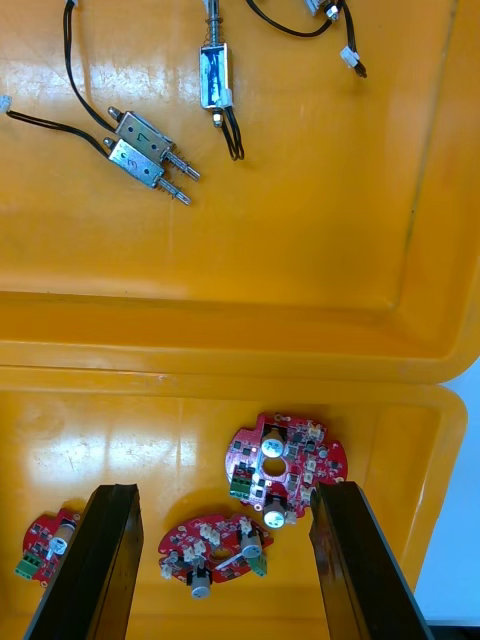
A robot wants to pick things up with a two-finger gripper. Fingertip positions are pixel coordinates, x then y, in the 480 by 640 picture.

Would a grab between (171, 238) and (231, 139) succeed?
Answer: No

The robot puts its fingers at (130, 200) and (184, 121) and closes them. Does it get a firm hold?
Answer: Yes

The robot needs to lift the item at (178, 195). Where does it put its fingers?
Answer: [[134, 197], [180, 123]]

